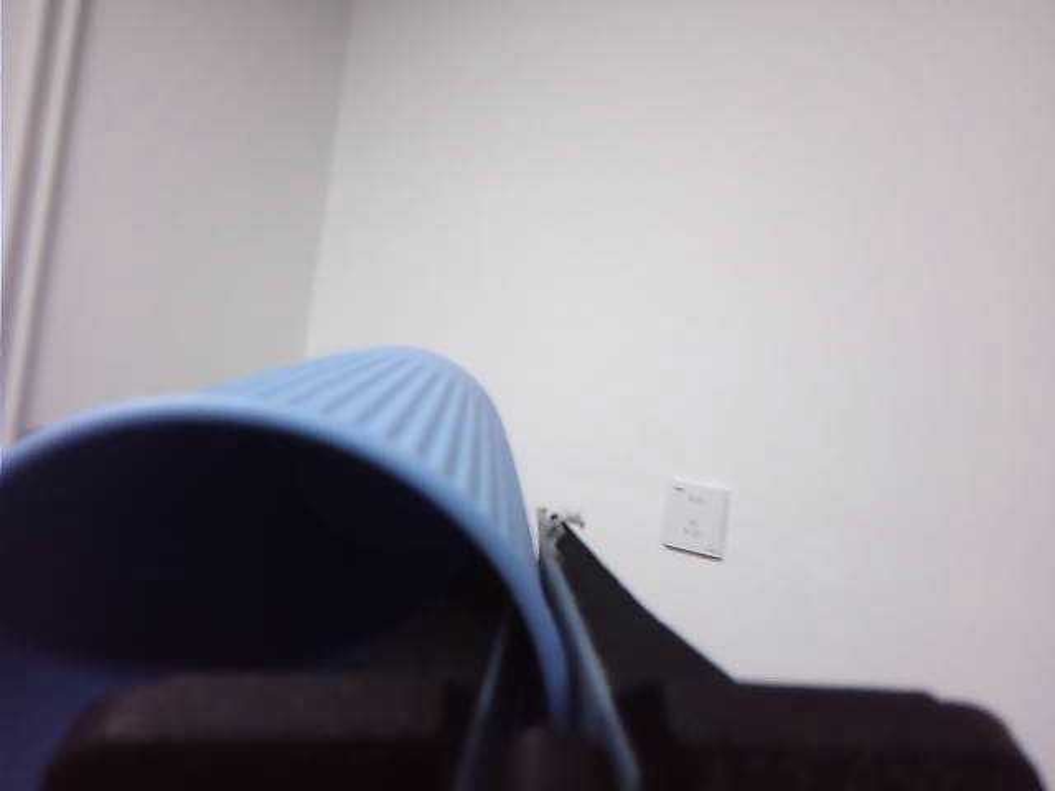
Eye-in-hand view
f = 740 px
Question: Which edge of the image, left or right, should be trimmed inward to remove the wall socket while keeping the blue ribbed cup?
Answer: Right

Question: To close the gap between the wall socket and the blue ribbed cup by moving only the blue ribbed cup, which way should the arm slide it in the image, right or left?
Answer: Right

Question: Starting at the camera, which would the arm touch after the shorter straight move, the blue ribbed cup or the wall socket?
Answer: The blue ribbed cup

